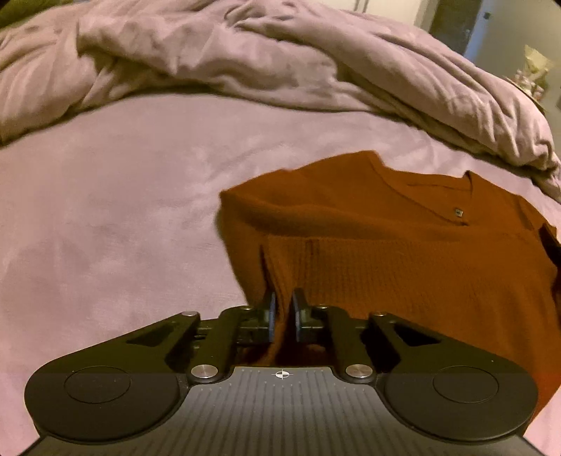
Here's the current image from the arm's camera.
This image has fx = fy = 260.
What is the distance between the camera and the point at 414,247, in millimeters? Looks like 178 millimetres.
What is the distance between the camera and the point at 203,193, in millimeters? Looks like 228 millimetres.
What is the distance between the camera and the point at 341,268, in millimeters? Looks like 161 millimetres.
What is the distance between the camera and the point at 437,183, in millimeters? Looks like 273 millimetres.
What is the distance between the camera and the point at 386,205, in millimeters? Looks like 231 millimetres.
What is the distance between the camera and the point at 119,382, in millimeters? Looks like 49 millimetres.
